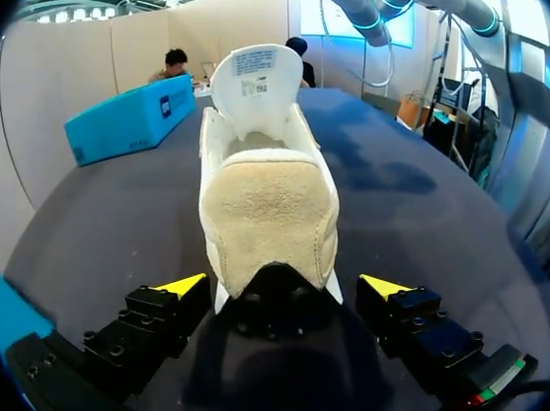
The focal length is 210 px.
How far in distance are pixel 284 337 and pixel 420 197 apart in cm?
24.4

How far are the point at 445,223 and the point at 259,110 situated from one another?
25.5 cm

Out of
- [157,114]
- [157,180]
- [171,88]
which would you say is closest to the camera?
[157,180]

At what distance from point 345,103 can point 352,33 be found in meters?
1.39

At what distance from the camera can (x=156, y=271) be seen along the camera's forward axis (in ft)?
0.56

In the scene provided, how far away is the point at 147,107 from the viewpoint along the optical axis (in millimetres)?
351

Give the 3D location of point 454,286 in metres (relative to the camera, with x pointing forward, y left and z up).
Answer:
(0.132, -0.170, -0.080)

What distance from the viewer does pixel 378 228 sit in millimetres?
202

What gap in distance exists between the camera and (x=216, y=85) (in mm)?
137

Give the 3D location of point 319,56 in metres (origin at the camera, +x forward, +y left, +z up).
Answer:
(1.668, -0.429, 1.489)

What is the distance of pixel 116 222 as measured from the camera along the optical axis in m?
0.22

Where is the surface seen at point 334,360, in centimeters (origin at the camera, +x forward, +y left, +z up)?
(10.9, -3.8, -10.6)

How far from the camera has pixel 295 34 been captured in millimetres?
1648

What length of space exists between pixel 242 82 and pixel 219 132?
47mm

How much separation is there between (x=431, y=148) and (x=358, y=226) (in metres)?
0.35

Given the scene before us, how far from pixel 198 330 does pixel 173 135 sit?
1.526 feet

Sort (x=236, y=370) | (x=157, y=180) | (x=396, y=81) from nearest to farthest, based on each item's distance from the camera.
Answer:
(x=236, y=370), (x=157, y=180), (x=396, y=81)

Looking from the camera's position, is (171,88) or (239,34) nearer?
(171,88)

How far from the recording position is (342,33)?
51.88 inches

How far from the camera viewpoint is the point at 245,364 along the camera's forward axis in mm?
110

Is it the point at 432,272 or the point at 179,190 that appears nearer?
the point at 432,272

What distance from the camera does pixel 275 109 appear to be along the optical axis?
0.19m

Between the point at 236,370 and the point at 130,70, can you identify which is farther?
the point at 130,70
